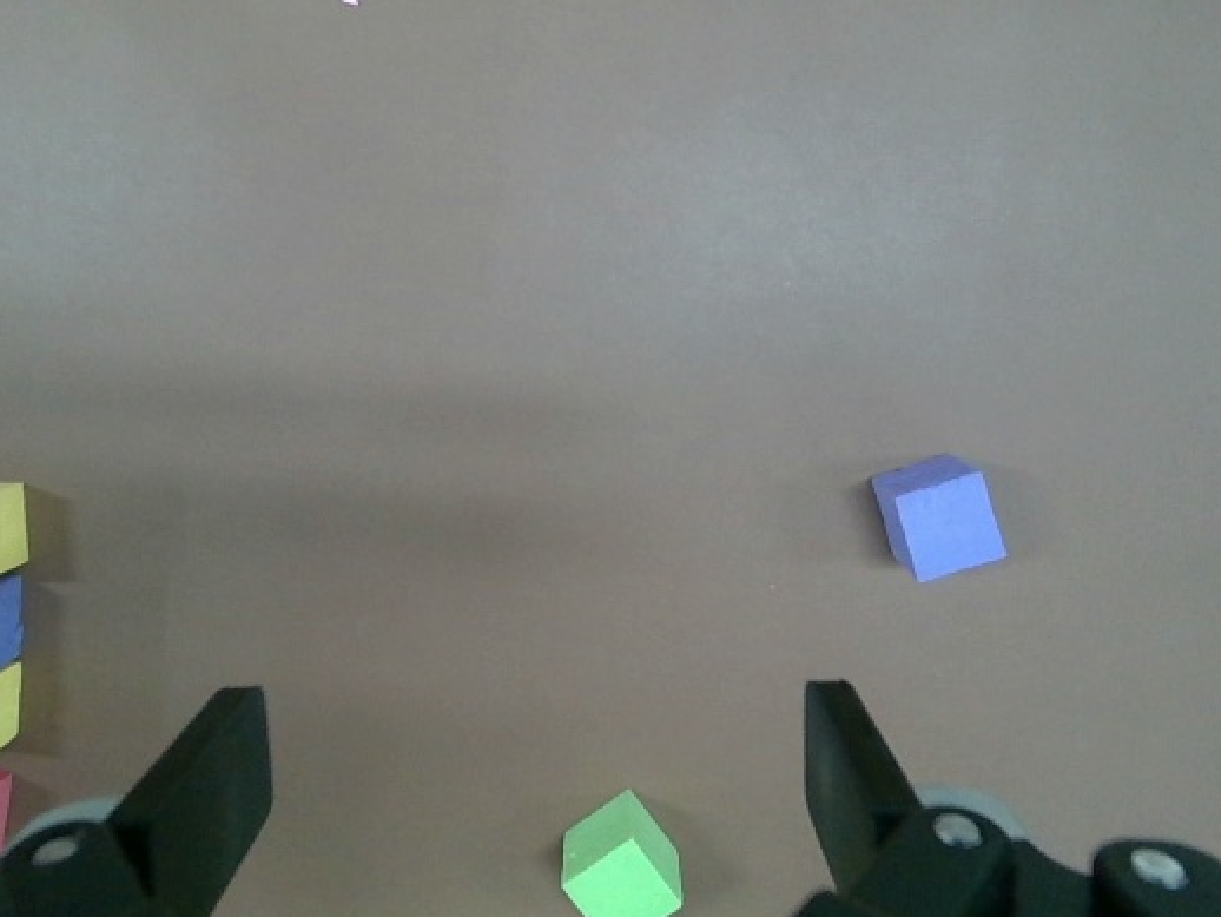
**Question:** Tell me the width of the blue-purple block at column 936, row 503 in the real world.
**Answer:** 6.8 centimeters

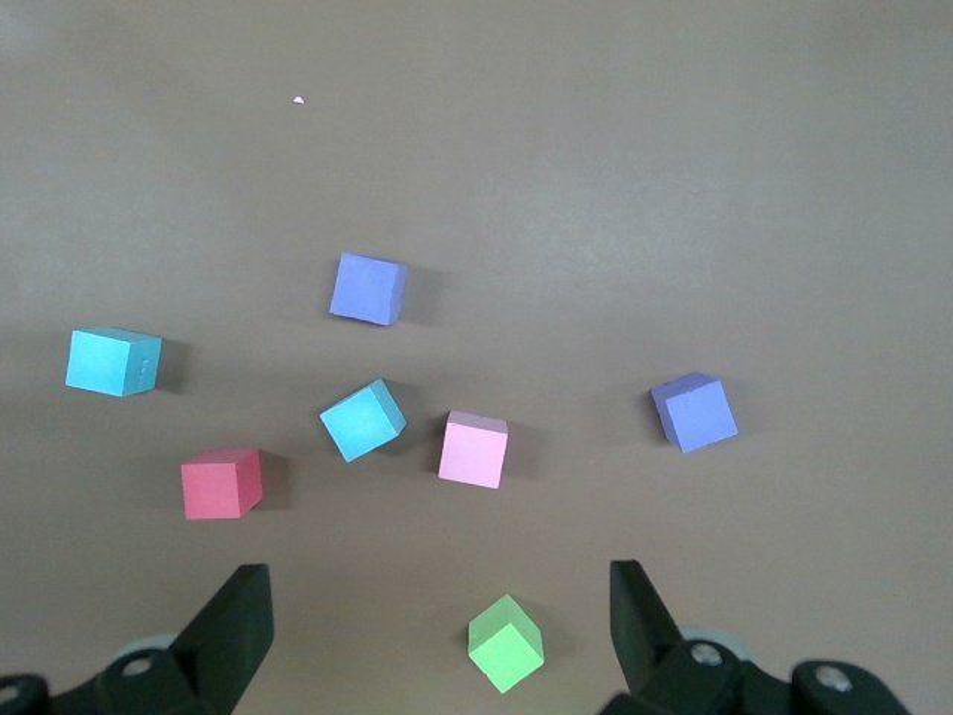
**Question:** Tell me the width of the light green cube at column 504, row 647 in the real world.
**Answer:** 7.8 centimeters

